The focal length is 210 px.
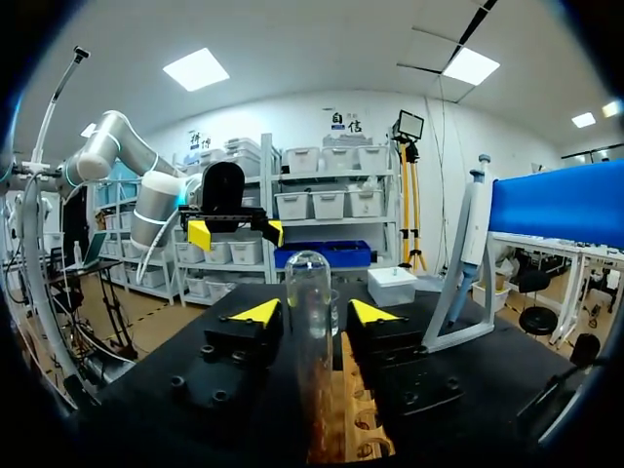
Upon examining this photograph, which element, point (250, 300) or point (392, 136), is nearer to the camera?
point (250, 300)

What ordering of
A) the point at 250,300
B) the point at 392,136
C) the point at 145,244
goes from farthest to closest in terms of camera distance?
the point at 392,136
the point at 250,300
the point at 145,244

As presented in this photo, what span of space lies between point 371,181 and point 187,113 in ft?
9.355

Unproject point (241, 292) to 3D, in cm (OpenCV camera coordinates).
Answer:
(-24.2, 20.6, 60.9)

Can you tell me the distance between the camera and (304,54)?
154.0cm

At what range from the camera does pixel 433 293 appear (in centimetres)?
48.4

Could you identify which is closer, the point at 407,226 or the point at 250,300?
the point at 250,300

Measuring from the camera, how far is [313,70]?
183.3cm

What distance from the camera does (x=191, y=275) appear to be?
2.187 meters

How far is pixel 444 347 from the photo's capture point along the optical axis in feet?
0.820

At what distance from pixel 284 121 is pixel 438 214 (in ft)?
7.307

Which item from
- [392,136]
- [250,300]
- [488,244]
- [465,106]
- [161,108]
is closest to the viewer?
[488,244]

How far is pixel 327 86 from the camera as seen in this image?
7.076 feet

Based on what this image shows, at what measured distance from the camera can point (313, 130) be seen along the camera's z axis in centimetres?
228.6

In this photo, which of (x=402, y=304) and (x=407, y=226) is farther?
(x=407, y=226)

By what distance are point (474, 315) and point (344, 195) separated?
1.510 m

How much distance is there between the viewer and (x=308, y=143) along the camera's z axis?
2297mm

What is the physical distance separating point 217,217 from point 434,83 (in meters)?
2.877

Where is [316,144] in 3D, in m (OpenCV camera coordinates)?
(-0.001, -0.980, 2.290)

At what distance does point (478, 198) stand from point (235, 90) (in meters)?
2.818

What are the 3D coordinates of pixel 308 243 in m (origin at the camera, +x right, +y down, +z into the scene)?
(-0.087, 0.169, 2.277)

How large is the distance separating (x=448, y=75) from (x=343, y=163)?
5.970 ft

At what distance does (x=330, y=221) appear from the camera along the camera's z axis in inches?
69.07
